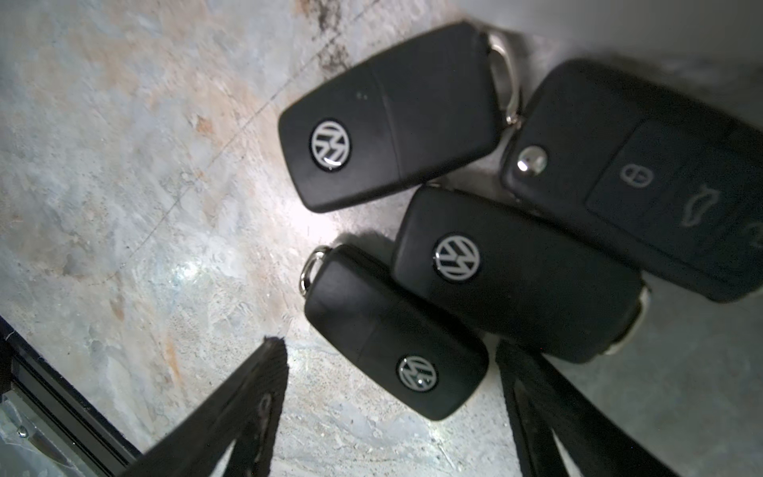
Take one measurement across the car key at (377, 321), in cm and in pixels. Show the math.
True size ≈ 6.1 cm
Edges: (316, 275), (472, 393)
Size in pixels = √((472 − 316)² + (393 − 275)²) = 196 px
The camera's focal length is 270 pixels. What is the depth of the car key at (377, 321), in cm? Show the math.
Distance = focal length × true size / size in pixels = 270 × 6.1 / 196 = 8.4 cm
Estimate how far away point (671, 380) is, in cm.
8.2
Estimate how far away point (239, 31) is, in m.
0.10
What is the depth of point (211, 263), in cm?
12.2
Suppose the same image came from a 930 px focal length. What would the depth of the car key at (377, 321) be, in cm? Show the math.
Distance = focal length × true size / size in pixels = 930 × 6.1 / 196 = 28.9 cm
